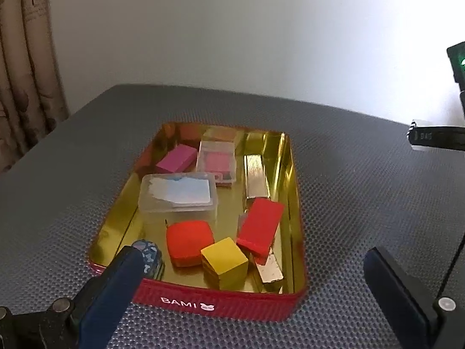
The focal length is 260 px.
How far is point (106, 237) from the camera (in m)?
0.22
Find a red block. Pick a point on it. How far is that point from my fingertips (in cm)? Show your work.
Where the fingertips would meet: at (254, 239), depth ≈ 13.1 cm
Red block: at (256, 234), depth ≈ 24.0 cm
Forward = object depth − fingertip depth = 24.0 − 13.1 = 10.9 cm
Right of the fingertips ≈ 0.2 cm
Down from the fingertips ≈ 2.4 cm
Distance = √(forward² + right² + down²) = √(10.9² + 0.2² + 2.4²) = 11.2 cm
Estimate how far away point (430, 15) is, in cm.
39.9
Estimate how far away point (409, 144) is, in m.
0.49
